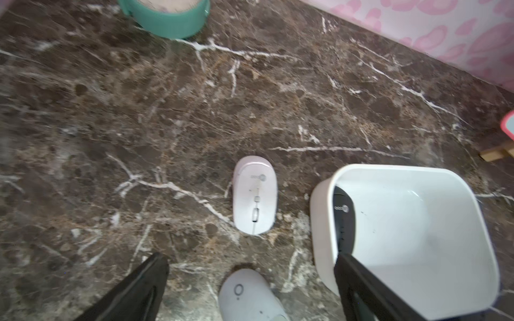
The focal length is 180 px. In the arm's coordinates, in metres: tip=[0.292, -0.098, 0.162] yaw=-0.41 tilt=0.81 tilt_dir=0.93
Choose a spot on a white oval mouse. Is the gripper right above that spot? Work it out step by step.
White oval mouse: at (254, 194)
Where the gripper would land: (223, 238)
Gap right in the picture ≈ 0.033 m
Gap up in the picture ≈ 0.050 m
Picture right, in the arm's axes = (cos(yaw), sin(yaw)) = (cos(-0.41), sin(-0.41)) = (0.917, -0.399)
Picture up, in the arm's axes = (-sin(yaw), cos(yaw)) = (0.399, 0.917)
Move = gap right · picture right + gap up · picture up = 0.033 · (0.917, -0.399) + 0.050 · (0.399, 0.917) = (0.050, 0.033) m
New position = tip + move = (0.292, -0.098) + (0.050, 0.033) = (0.342, -0.065) m
Distance to move = √(0.050² + 0.033²) = 0.060 m
Lined up (within 0.02 m)? 0.060 ≥ 0.02, so no
